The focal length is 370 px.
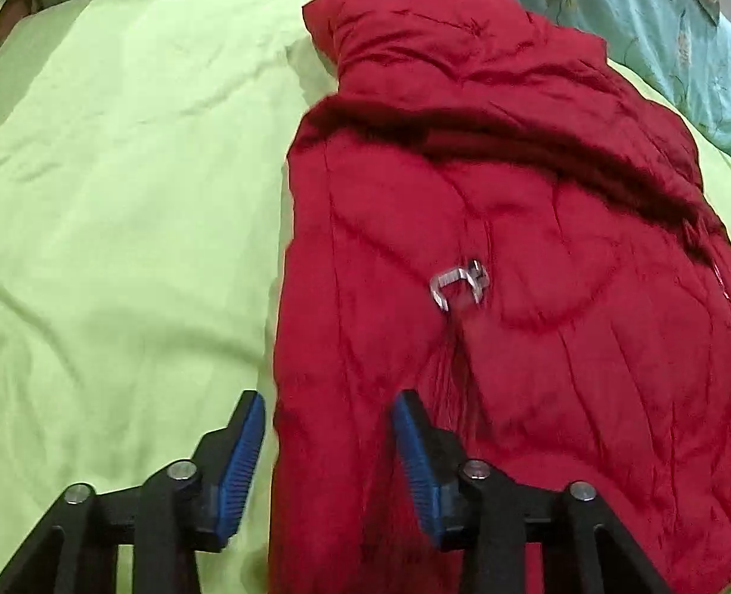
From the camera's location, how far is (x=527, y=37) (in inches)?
8.28

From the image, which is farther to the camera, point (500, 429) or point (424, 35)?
point (424, 35)

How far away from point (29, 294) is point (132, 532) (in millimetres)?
153

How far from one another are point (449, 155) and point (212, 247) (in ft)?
0.46

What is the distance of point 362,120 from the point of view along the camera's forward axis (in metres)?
0.20

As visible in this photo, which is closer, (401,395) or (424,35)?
(401,395)

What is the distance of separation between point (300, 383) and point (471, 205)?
5.09 inches

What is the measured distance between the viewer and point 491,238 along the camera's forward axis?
0.581 ft

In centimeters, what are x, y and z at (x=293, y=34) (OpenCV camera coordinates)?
(-6.2, -25.0, 28.1)

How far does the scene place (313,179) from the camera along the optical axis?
0.591 feet

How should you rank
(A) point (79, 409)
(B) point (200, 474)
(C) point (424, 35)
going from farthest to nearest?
(C) point (424, 35) > (A) point (79, 409) > (B) point (200, 474)

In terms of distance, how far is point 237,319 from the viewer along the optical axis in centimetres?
15.9

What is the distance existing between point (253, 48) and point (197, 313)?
0.26 meters

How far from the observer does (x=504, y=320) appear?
15.4 centimetres

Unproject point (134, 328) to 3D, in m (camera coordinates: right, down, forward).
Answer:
(-0.103, 0.014, 0.141)

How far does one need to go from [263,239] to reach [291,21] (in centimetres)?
26.4

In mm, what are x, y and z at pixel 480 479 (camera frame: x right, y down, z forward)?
(27, 41, 74)

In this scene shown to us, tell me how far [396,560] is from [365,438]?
0.145ft

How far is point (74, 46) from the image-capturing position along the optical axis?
0.23 m

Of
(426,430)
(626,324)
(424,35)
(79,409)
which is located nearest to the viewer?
(426,430)

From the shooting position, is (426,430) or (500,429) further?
(500,429)

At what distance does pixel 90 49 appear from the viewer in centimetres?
23.0

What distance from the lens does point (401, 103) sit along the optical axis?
184 mm
